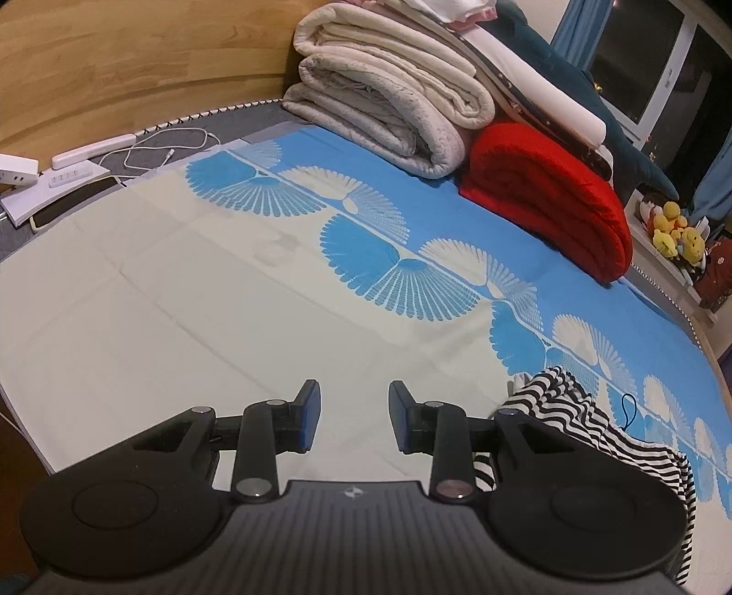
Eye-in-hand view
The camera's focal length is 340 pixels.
What's the camera depth reading for the point at <212, 42>?
[a] 29.8 cm
[b] 15.3 cm
[c] 58.1 cm
[d] 113.3 cm
c
Which of the point at <286, 463> or the point at <540, 249> is the shorter distance from the camera?
[a] the point at <540, 249>
[b] the point at <286, 463>
b
Checking: how far is the point at <481, 219> from my camera right now?
[a] 19.5 cm
[b] 39.5 cm
[c] 80.1 cm
c
From where this photo was taken, how far away is the point at <562, 528>?
[a] 4.3 cm
[b] 9.1 cm
a
